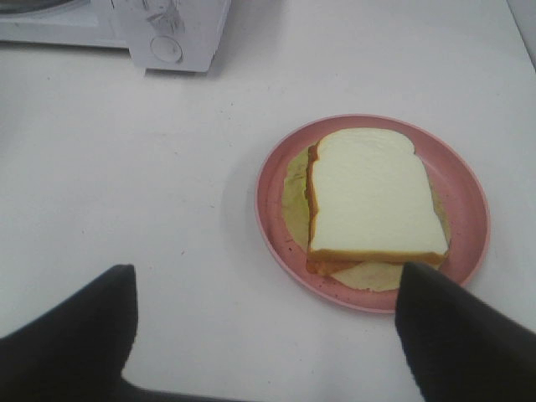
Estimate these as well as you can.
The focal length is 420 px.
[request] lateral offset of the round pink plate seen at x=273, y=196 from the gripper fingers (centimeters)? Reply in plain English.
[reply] The lateral move that lines the hand up with the round pink plate seen at x=273, y=196 is 1 centimeter to the right.
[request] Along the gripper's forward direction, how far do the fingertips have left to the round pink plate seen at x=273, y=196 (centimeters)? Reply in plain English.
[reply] The along-axis distance from the fingertips to the round pink plate seen at x=273, y=196 works out to 28 centimeters.
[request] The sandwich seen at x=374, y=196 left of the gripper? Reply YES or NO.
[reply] NO
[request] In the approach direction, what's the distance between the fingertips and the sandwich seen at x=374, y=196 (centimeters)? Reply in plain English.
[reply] Looking down the gripper's axis, the fingertips are behind the sandwich seen at x=374, y=196 by 23 centimeters.
